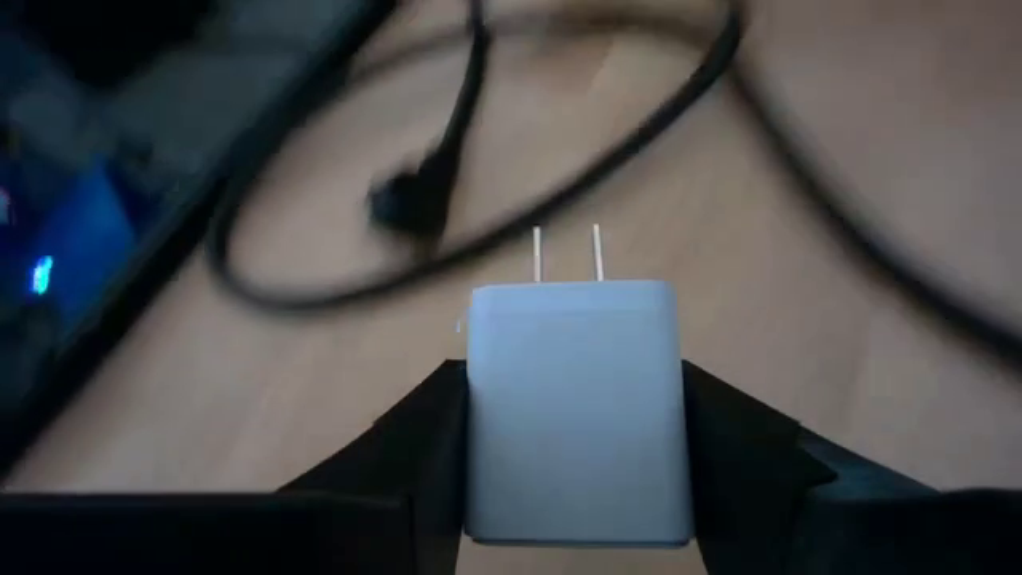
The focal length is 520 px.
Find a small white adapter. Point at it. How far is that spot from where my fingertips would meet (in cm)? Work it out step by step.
Where the fingertips would meet: pixel (563, 383), depth ≈ 11.0 cm
Small white adapter: pixel (577, 400), depth ≈ 9.0 cm
Forward = object depth − fingertip depth = 9.0 − 11.0 = -2.0 cm
Right of the fingertips ≈ 0.1 cm
Down from the fingertips ≈ 0.0 cm
Total distance = √(forward² + right² + down²) = √((-2.0)² + 0.1² + 0.0²) = 2.0 cm
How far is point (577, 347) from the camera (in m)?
0.092
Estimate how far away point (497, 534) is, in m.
0.086
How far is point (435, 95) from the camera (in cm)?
30.7
